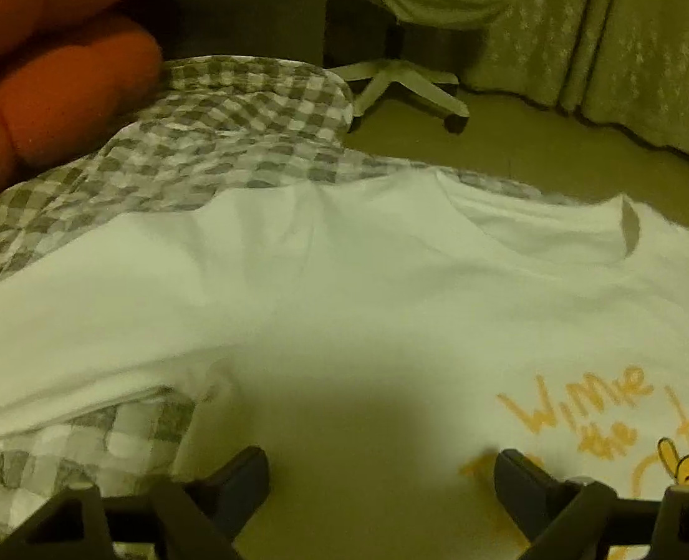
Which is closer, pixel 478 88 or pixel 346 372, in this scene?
pixel 346 372

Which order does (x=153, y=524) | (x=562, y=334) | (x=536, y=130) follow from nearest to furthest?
(x=153, y=524)
(x=562, y=334)
(x=536, y=130)

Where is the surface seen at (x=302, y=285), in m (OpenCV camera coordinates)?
(-0.019, 0.002, 0.212)

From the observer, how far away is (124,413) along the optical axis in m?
0.16

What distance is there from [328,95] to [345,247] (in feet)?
1.03

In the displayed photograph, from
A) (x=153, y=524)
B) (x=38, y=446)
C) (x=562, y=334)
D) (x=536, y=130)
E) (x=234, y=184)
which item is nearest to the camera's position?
(x=153, y=524)

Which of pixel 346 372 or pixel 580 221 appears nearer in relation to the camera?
pixel 346 372

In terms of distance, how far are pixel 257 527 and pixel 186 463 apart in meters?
0.03

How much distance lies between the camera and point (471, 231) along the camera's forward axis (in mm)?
245

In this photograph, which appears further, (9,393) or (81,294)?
(81,294)

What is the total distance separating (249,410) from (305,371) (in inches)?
1.08

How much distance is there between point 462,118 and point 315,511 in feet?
4.40

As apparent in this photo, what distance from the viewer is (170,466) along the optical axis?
15.1 cm

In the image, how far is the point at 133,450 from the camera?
0.503 feet

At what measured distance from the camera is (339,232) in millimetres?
241

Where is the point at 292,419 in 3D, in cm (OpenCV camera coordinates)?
(-1.9, 5.1, 16.6)

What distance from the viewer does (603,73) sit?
1.40m

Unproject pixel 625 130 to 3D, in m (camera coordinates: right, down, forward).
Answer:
(1.110, -0.649, 1.576)

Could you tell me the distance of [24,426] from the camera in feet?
0.50

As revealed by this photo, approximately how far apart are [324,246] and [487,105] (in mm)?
1534

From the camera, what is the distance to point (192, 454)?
14.8 centimetres

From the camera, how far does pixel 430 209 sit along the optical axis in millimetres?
255

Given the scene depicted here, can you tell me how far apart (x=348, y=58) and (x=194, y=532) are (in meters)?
1.67
